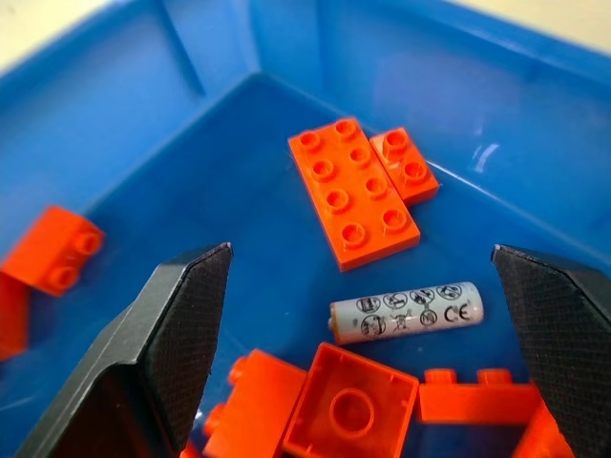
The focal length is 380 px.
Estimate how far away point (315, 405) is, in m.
0.112
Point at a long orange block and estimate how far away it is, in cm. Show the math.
Pixel: (366, 219)
Endpoints: (315, 206), (386, 177)
Apparent span = sqrt((386 - 315)^2 + (206 - 177)^2) = 77 px
Real span ≈ 3.1 cm
Distance from the camera = focal length * real span / apparent span = 380 * 3.1 / 77 = 15.3 cm
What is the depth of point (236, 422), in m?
0.109
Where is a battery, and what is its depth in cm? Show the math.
Pixel: (444, 305)
Endpoints: (330, 324), (481, 301)
Apparent span = sqrt((481 - 330)^2 + (324 - 301)^2) = 153 px
Real span ≈ 5.1 cm
Distance from the camera = focal length * real span / apparent span = 380 * 5.1 / 153 = 12.7 cm
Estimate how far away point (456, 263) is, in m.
0.142
